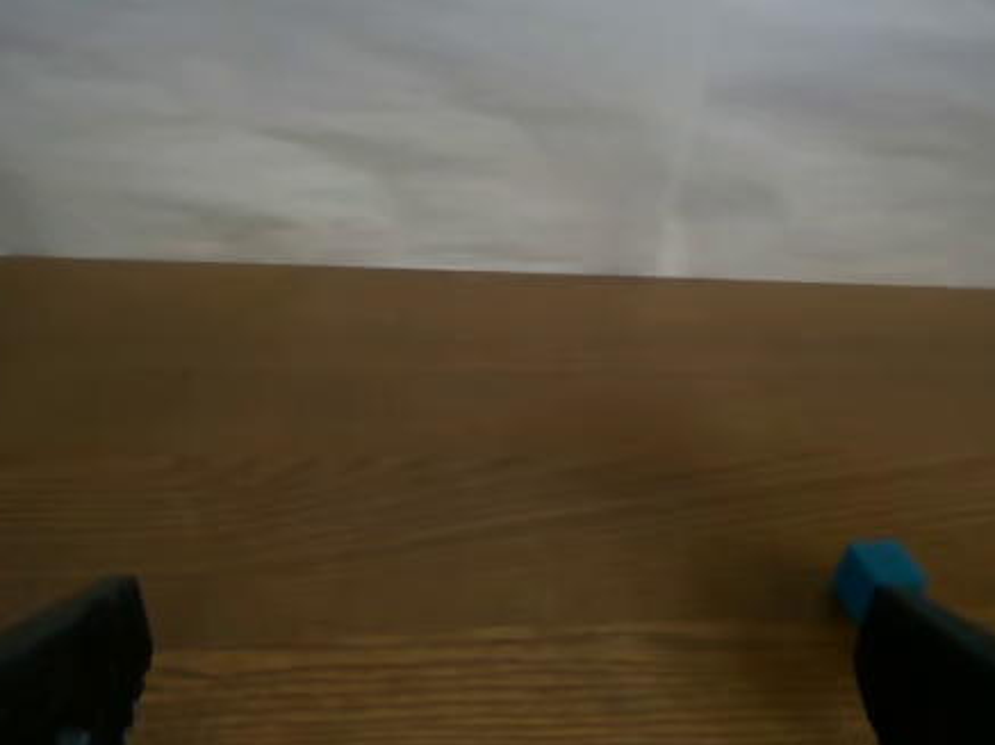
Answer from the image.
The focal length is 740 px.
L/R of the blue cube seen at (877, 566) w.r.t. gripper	right
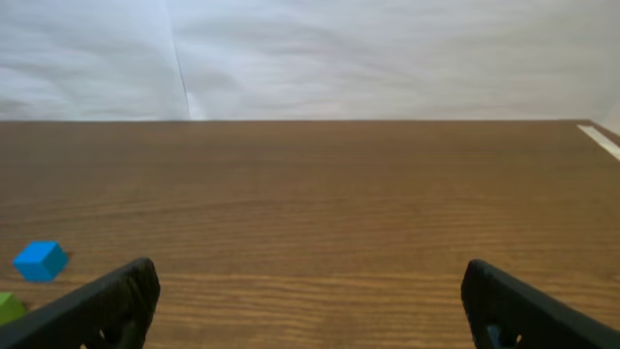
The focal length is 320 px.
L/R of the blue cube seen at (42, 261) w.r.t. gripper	left
